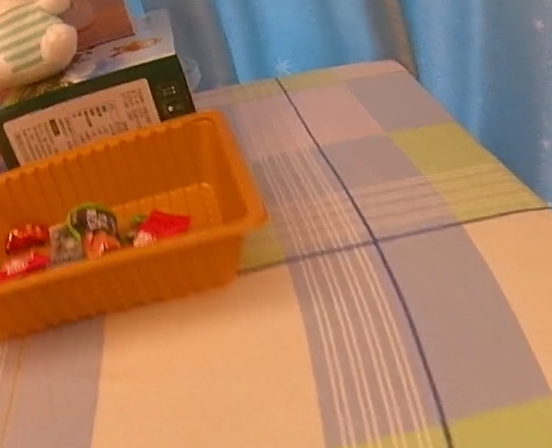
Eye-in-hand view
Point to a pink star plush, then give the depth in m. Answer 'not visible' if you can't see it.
not visible
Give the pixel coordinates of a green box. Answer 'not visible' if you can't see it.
(99,123)
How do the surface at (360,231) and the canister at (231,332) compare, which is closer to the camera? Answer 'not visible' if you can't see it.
not visible
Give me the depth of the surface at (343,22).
0.83 m
